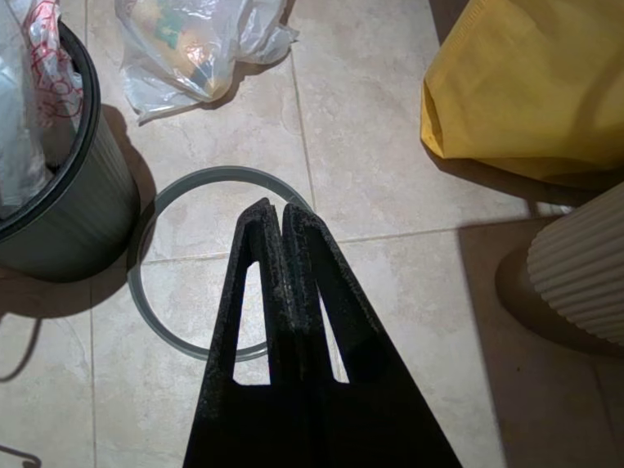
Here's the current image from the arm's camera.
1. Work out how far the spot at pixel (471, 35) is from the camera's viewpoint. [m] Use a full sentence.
From the viewpoint of this photo, the spot at pixel (471, 35) is 0.598 metres away.
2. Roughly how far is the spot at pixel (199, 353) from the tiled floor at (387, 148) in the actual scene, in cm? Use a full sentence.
The distance of the spot at pixel (199, 353) from the tiled floor at (387, 148) is about 36.4 centimetres.
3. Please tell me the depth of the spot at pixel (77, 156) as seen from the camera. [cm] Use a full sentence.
The camera is separated from the spot at pixel (77, 156) by 43.0 centimetres.
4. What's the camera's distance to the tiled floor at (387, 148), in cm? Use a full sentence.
Relative to the camera, the tiled floor at (387, 148) sits at a depth of 72.7 centimetres.
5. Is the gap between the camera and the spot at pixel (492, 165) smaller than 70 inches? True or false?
True
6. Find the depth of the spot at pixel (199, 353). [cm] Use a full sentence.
From the lens, the spot at pixel (199, 353) is about 64.1 centimetres away.
